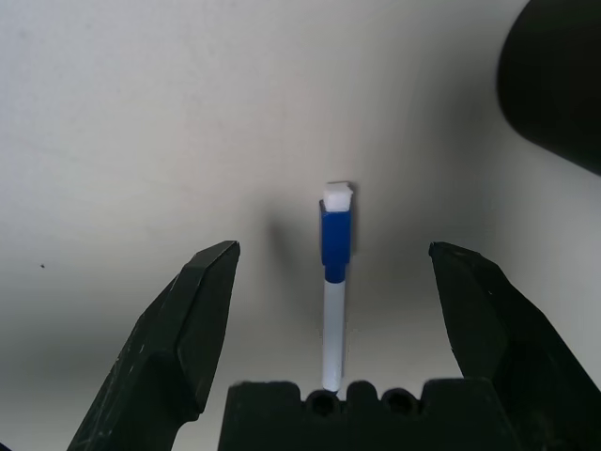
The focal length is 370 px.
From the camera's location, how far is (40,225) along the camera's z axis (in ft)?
0.461

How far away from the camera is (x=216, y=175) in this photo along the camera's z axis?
133 millimetres

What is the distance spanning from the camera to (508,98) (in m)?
0.117

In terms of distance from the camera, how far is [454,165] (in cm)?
13.3

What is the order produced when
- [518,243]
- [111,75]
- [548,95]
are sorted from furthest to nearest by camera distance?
[518,243]
[111,75]
[548,95]

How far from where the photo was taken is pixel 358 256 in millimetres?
149

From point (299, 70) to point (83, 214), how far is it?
9.5cm

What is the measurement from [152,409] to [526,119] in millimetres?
127

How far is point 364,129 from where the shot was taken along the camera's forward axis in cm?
12.7

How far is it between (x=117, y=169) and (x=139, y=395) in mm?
88

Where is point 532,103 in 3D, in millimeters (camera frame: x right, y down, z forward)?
(68, -35, 105)

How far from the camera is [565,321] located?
0.543 ft

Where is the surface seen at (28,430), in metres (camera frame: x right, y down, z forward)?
(-0.140, 0.107, 0.191)

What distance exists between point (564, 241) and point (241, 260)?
5.10 inches

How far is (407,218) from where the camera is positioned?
14.2cm

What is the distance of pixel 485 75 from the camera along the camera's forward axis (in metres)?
0.120

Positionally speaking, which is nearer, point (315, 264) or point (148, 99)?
point (148, 99)

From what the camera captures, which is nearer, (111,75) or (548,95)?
(548,95)

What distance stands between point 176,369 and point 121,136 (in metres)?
0.085

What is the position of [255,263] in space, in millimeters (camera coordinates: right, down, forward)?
(-16, 16, 150)

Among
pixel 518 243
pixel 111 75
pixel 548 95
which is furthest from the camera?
pixel 518 243

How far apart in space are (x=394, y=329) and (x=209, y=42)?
135mm

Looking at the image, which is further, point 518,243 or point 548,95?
point 518,243
